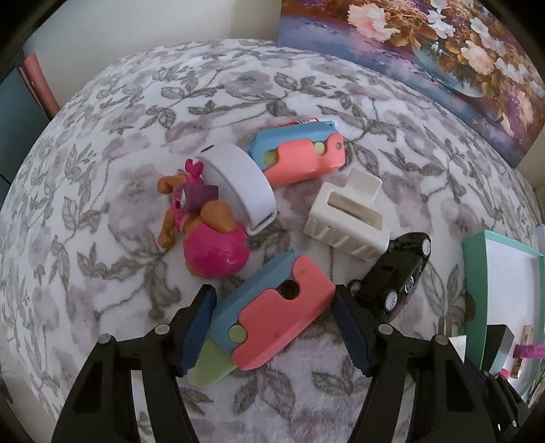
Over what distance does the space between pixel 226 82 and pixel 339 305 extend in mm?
264

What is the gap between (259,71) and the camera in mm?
216

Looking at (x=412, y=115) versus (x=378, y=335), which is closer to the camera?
(x=378, y=335)

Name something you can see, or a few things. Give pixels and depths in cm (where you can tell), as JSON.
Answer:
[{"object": "white band", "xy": [242, 184]}, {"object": "black toy car", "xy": [398, 269], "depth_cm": 10.6}, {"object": "cream hair clip", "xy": [347, 218], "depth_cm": 11.2}]

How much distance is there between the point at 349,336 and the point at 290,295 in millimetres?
40

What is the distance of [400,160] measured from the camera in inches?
6.56

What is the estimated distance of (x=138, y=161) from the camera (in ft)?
0.520

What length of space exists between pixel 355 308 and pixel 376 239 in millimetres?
43

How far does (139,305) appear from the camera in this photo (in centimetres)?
11.8

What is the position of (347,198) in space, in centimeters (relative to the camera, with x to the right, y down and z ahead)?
(4.8, -2.3, 12.6)

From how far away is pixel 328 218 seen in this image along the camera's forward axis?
0.113 m

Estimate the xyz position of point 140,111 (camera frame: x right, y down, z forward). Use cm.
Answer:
(-16.3, -15.2, 18.9)

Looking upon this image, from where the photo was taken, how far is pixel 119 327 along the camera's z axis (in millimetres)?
110

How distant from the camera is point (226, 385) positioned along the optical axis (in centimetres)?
10.3

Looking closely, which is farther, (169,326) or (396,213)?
(396,213)

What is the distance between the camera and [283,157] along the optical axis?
5.18 inches

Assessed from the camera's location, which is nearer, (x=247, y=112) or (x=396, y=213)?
(x=396, y=213)

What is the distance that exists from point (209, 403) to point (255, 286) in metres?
0.088
